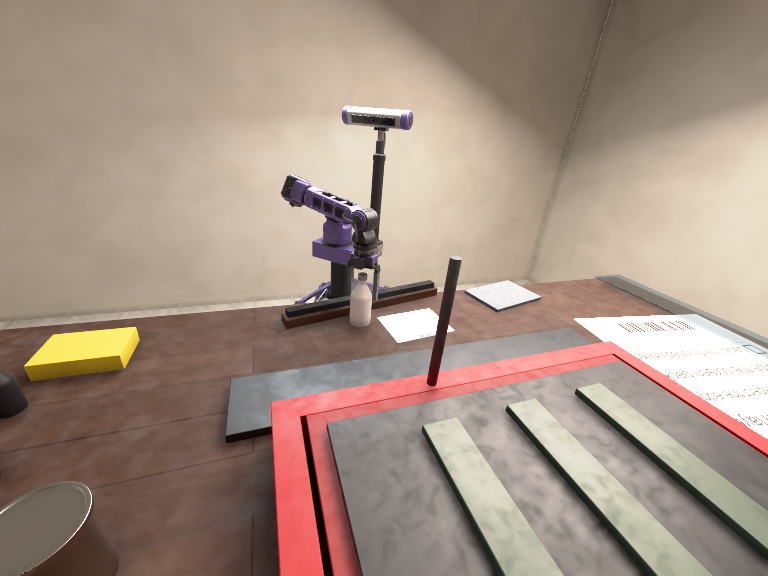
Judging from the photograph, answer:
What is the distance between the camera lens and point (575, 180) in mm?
2949

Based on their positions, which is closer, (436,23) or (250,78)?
(250,78)

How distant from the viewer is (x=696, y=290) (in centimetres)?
217.4

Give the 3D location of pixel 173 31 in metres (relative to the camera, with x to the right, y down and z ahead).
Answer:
(-1.168, -1.423, 1.797)

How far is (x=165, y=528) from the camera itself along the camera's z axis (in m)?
0.511

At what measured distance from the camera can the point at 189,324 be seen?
3.300 ft

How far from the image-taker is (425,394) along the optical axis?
2.199 feet

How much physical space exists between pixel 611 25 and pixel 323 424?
359.6 cm

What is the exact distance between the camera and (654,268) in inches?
94.49

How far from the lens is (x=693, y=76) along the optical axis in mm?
2108

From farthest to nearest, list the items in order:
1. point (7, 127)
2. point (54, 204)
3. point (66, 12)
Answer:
point (54, 204), point (7, 127), point (66, 12)

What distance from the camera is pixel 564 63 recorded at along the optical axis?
2635mm

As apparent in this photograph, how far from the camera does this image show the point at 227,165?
2163 mm

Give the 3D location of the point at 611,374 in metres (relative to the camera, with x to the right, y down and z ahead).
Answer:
(0.533, 0.203, 0.759)

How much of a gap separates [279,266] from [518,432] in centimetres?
231.5

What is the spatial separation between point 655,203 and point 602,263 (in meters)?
0.585

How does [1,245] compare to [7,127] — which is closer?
[7,127]

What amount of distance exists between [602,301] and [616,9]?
2.615m

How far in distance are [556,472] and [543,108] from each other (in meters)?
3.072

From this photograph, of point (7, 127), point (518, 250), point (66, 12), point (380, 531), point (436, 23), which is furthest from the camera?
point (518, 250)

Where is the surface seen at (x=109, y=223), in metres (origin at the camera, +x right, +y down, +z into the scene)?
(-1.768, -0.415, 2.087)

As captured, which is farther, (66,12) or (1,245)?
(1,245)

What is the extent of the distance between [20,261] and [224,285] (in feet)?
3.774
